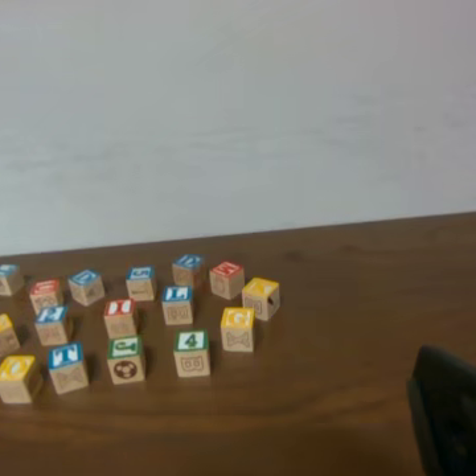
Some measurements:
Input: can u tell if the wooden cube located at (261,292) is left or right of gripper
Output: right
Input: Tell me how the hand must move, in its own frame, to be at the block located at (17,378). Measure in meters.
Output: 0.148 to the left, 0.199 down, 0.216 forward
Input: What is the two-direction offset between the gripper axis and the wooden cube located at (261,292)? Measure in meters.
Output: 0.077 to the right, 0.168 down
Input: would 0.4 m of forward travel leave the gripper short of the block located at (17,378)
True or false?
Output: False
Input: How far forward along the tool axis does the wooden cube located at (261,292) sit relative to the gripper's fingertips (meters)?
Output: 0.310
